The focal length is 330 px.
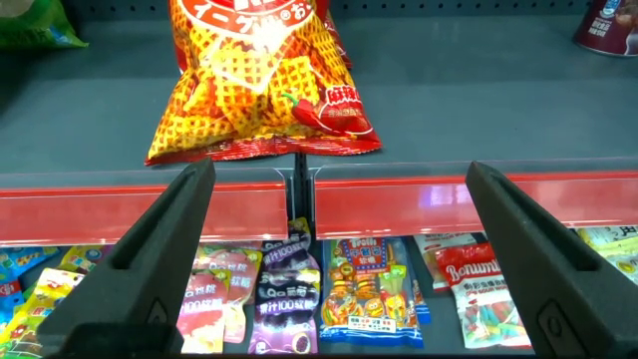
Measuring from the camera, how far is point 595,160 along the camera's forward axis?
212mm

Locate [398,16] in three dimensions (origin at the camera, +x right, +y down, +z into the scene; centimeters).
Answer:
(9.6, -20.2, 39.4)

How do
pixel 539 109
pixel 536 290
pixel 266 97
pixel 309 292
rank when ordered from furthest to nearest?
1. pixel 309 292
2. pixel 539 109
3. pixel 266 97
4. pixel 536 290

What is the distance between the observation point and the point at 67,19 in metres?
0.359

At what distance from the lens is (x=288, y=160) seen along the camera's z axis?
20.9 cm

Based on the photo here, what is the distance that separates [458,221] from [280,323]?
37.1cm

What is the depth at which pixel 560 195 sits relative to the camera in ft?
0.670

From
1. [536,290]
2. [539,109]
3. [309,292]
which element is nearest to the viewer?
[536,290]

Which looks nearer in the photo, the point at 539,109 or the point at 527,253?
the point at 527,253

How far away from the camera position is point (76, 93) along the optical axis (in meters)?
0.276

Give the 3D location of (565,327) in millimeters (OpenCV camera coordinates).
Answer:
(57, 33, 75)

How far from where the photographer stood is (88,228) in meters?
0.210

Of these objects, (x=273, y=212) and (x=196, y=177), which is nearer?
(x=196, y=177)

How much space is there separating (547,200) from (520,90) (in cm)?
11.9

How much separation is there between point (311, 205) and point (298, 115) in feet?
0.187

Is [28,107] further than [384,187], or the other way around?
[28,107]

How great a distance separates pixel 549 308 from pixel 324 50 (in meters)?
0.173

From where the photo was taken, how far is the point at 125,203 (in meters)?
0.204

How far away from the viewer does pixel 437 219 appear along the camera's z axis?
0.204m

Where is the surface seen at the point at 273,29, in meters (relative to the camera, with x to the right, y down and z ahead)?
(-0.024, -0.085, 0.181)

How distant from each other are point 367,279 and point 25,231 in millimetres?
428

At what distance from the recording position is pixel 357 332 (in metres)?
0.476

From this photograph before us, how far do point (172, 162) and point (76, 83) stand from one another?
163 mm
